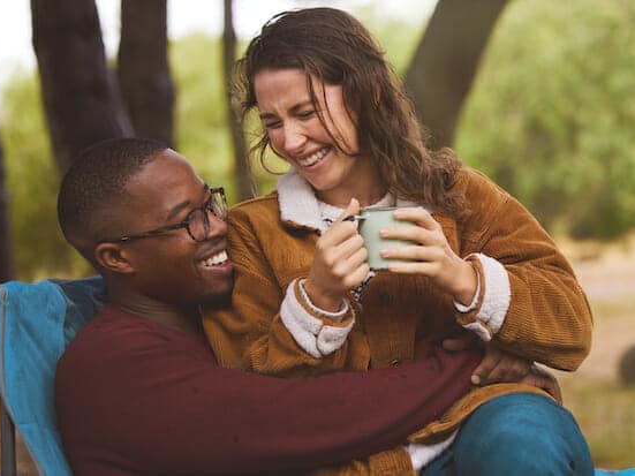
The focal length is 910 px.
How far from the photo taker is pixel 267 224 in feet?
8.52

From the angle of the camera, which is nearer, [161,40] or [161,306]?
[161,306]

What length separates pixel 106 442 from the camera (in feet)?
7.38

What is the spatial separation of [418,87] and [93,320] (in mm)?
3838

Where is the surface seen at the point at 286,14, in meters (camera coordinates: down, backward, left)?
(-0.64, -2.59, 0.09)

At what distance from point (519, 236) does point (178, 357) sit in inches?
38.4

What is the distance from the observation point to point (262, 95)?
2495mm

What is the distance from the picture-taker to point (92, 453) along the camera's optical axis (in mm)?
2274

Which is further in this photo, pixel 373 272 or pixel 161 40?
pixel 161 40

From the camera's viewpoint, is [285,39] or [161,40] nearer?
[285,39]

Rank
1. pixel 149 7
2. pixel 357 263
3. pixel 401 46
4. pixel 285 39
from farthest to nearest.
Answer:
1. pixel 401 46
2. pixel 149 7
3. pixel 285 39
4. pixel 357 263

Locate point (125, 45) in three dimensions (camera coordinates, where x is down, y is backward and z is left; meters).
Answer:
(-1.15, -5.45, 1.15)

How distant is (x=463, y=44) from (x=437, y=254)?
13.3 ft

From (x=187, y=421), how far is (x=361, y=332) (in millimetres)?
539

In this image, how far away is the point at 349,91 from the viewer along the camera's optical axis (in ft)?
8.19

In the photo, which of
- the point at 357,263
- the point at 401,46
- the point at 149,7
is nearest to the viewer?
the point at 357,263

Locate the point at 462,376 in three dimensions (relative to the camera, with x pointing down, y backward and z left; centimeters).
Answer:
(37, -240, -39)

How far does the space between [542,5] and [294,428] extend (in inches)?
771

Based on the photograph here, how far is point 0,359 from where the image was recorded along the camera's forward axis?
2.38m

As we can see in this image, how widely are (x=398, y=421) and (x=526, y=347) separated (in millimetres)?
382

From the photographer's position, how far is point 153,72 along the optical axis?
5443mm

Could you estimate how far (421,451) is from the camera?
7.75ft

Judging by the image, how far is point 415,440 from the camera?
2348mm
